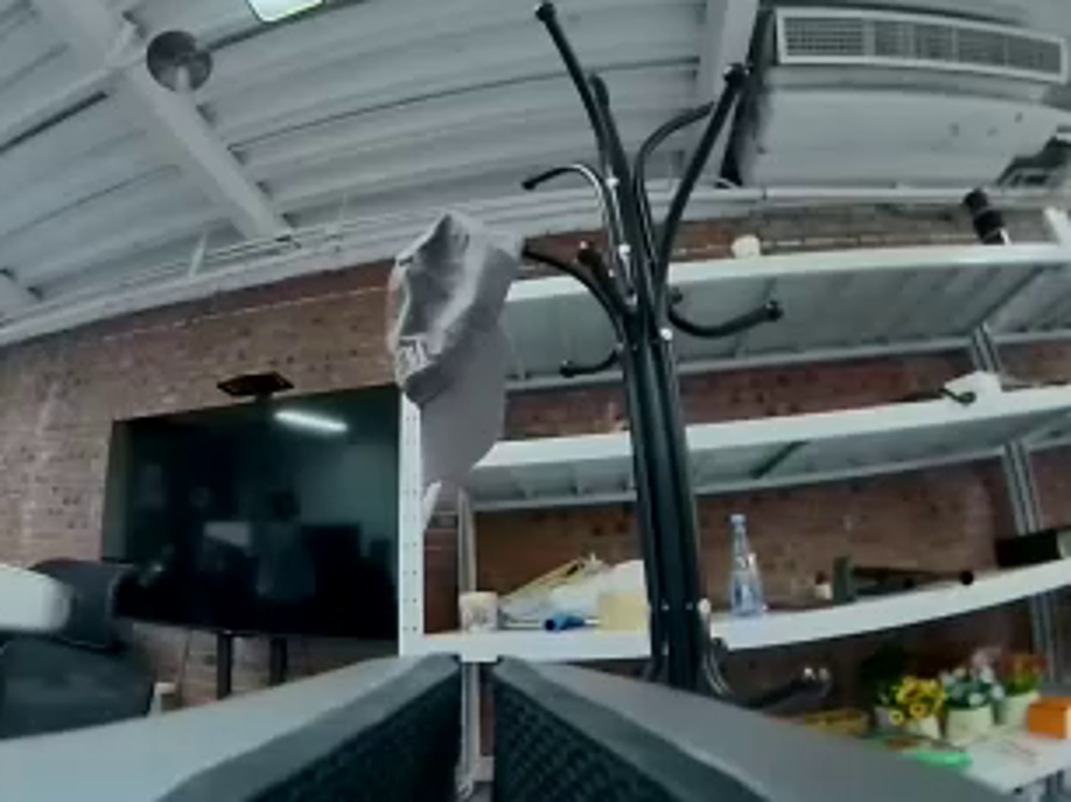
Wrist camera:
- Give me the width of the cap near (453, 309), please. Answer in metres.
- 0.107 metres
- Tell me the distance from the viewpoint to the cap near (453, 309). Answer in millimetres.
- 476 millimetres
